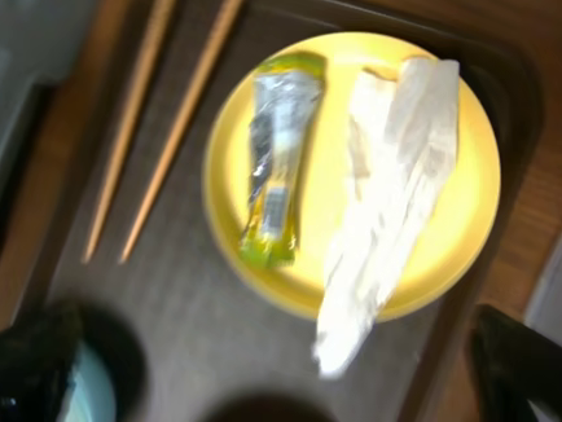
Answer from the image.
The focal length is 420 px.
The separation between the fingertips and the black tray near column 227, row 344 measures 22 centimeters.
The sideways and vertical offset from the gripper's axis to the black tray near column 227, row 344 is 3 centimeters to the left and 16 centimeters down.
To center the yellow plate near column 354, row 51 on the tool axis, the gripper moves 6 centimeters to the right and 4 centimeters up.
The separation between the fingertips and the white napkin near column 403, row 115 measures 21 centimeters.
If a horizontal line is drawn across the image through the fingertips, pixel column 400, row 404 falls below it.
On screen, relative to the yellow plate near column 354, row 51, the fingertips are lower.
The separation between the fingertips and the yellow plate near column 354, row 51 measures 23 centimeters.
